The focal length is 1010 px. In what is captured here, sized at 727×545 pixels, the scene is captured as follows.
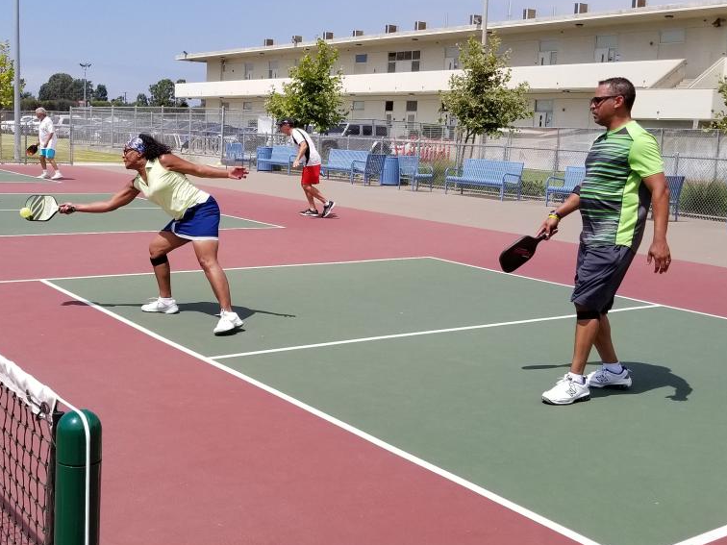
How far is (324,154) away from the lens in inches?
1358

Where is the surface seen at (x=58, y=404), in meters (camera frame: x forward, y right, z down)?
(3.01, -0.92, 0.40)

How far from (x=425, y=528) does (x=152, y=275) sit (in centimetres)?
721

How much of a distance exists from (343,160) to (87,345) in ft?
73.7

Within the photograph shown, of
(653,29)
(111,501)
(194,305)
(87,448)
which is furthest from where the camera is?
(653,29)

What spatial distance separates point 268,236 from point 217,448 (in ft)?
32.7

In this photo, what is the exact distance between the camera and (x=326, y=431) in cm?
599

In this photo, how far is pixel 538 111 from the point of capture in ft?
166

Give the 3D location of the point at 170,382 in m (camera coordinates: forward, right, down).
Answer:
(6.84, -1.32, 0.75)

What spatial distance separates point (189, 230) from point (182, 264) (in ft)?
12.5

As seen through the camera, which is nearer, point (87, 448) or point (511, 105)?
point (87, 448)

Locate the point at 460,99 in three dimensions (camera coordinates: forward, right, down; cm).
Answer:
(3065, 290, -522)

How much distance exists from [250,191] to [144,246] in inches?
432

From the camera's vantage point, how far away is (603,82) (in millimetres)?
6579

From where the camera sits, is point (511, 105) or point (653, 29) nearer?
point (511, 105)

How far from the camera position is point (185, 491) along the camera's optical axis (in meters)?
4.92

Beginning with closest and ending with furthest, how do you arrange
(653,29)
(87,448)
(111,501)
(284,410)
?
1. (87,448)
2. (111,501)
3. (284,410)
4. (653,29)

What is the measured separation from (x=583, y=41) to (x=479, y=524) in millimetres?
47034

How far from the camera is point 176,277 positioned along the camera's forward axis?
11203 mm

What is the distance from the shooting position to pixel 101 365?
7.13 metres

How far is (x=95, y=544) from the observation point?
108 inches

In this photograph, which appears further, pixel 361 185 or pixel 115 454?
pixel 361 185

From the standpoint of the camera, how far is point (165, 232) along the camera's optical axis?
8.79 metres
